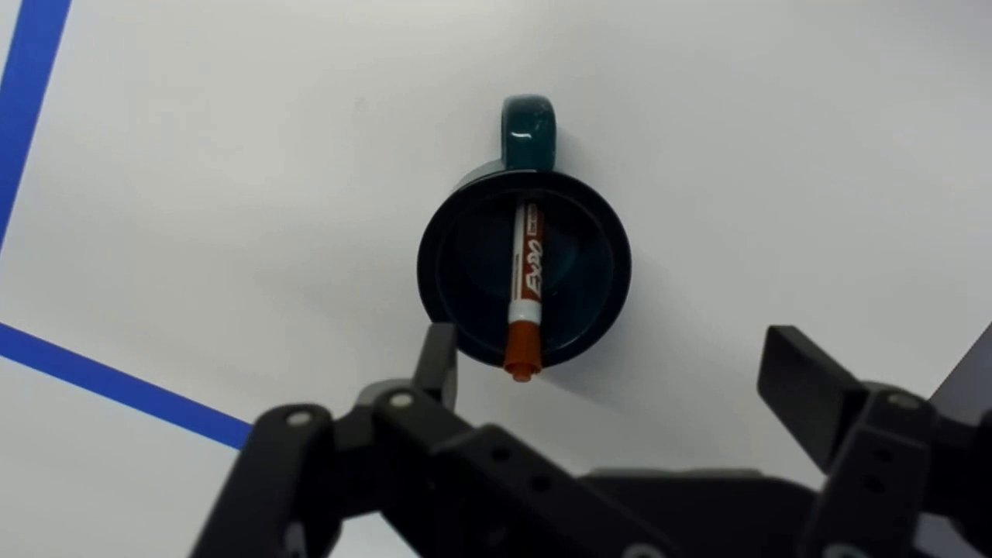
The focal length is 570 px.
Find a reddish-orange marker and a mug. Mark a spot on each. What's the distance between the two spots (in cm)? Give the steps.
Reddish-orange marker: at (521, 363), depth ≈ 27.2 cm
Mug: at (466, 242), depth ≈ 34.5 cm
Offset in the image plane ≈ 7.0 cm
Depth offset = 34.5 − 27.2 = 7.3 cm
Distance = √(offset in the image plane² + depth offset²) = √(7.0² + 7.3²) = 10.1 cm
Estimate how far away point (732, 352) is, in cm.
39.2
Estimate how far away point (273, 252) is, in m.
0.36
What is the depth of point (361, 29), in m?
0.32
